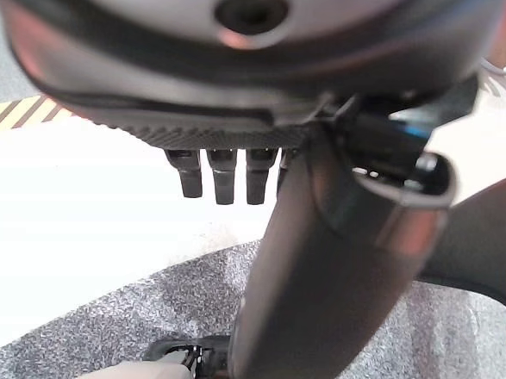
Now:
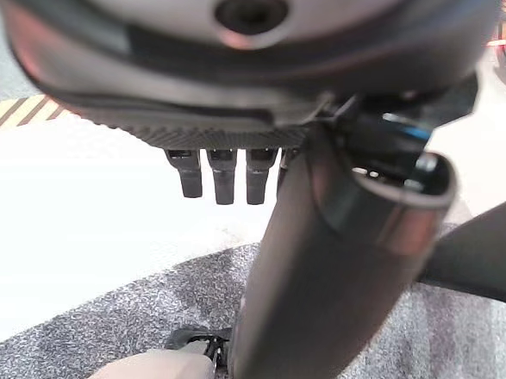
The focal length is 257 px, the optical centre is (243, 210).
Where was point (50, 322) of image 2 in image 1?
[18, 342]
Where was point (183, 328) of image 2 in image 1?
[161, 339]
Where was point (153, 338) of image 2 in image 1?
[130, 351]
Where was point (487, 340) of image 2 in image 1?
[467, 331]
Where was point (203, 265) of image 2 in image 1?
[181, 272]
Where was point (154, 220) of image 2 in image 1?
[128, 229]
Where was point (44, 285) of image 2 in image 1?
[10, 303]
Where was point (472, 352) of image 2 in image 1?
[453, 344]
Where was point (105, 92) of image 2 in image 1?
on the gripper
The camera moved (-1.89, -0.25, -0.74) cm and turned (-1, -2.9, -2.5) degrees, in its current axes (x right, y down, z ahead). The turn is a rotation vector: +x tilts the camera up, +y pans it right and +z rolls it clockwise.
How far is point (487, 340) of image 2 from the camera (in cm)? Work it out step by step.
In image 1: (467, 331)
Lens distortion: small
With the camera's turn undone = (467, 331) rotated by (1, 2.9, 2.5) degrees = (483, 341)
Shift in x = 483 - 487 = -4 px, too small to triangulate
Depth by eye: about 54.0 cm
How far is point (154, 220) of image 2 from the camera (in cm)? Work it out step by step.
In image 1: (128, 229)
Lens distortion: small
With the camera's turn undone = (128, 229) rotated by (1, 2.9, 2.5) degrees = (143, 220)
Shift in x = 143 - 154 = -11 px
Pixels from centre = 143 - 243 = -100 px
Depth = (focal length * move right - pixels from centre * move ahead) / shift = (257 * (-1.89) - (-100) * (-0.74)) / (-11) = (-485.73 - 74) / (-11) = -559.73 / (-11) = 50.9 cm
